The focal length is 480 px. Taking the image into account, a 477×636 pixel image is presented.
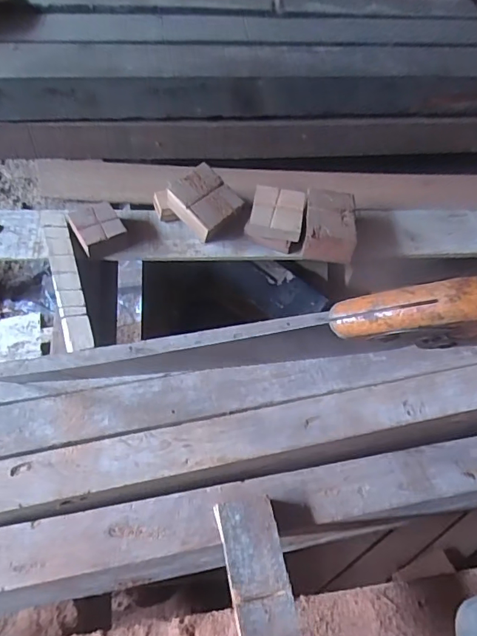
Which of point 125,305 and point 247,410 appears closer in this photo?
point 247,410

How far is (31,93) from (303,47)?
526 millimetres

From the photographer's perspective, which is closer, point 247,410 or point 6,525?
point 6,525

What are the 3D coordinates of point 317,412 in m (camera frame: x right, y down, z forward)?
(0.082, 0.099, 0.498)

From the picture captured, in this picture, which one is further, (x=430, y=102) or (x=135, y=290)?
(x=135, y=290)

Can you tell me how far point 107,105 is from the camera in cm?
87.8

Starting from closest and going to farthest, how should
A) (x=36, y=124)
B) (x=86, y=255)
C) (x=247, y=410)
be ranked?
(x=247, y=410)
(x=86, y=255)
(x=36, y=124)

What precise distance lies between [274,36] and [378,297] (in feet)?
3.045

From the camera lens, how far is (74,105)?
34.30 inches

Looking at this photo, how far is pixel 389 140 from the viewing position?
3.303 feet

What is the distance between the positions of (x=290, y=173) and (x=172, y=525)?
2.501 feet

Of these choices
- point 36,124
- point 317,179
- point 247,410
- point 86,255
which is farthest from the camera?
point 317,179

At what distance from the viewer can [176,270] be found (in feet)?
3.031

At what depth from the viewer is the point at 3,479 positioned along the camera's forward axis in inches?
17.40

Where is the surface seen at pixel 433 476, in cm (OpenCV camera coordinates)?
(19.1, 15.5, 46.8)

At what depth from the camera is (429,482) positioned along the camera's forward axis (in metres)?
0.464

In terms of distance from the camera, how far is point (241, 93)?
893mm

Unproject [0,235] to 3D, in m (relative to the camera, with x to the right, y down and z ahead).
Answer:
(-0.399, -0.138, 0.807)

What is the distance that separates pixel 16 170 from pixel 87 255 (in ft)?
2.369

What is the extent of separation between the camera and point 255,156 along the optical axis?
99.2 centimetres

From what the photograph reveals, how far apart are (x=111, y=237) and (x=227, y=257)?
0.631 ft

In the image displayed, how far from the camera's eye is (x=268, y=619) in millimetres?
371

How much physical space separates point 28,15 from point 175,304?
2.159ft
